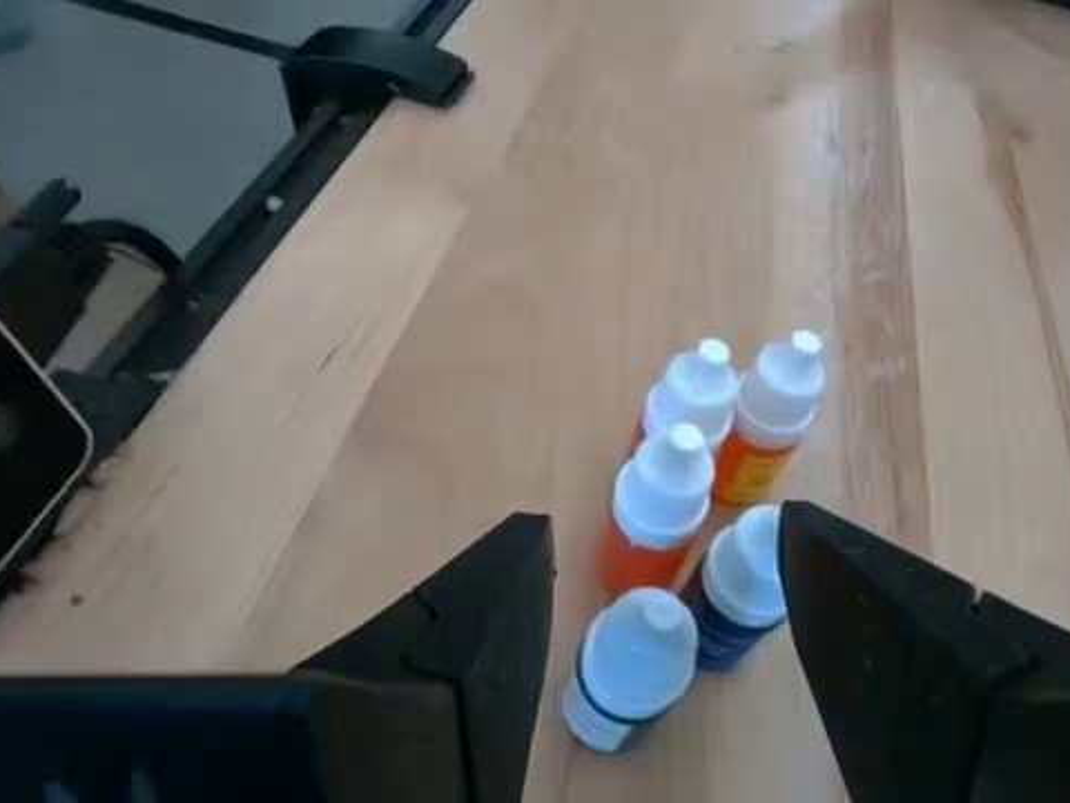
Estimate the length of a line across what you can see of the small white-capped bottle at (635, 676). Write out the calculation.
Actual span: about 1.7 cm
Opposite edges: (588, 629), (667, 708)
Apparent span = sqrt((667 - 588)^2 + (708 - 629)^2) = 112 px
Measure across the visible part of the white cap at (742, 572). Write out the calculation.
Actual span: about 1.9 cm
Opposite edges: (738, 517), (746, 624)
Apparent span = sqrt((746 - 738)^2 + (624 - 517)^2) = 107 px
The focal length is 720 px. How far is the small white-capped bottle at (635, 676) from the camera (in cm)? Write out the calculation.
Distance = focal length * actual span / apparent span = 720 * 1.7 / 112 = 10.9 cm
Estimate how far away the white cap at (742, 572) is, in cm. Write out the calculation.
Distance = focal length * actual span / apparent span = 720 * 1.9 / 107 = 12.8 cm
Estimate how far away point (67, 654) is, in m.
0.131
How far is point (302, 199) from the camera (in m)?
0.215
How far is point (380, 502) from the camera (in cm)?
15.8
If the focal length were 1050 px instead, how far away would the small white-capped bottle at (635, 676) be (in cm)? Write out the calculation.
Distance = focal length * actual span / apparent span = 1050 * 1.7 / 112 = 15.9 cm
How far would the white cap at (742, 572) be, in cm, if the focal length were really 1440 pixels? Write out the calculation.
Distance = focal length * actual span / apparent span = 1440 * 1.9 / 107 = 25.6 cm
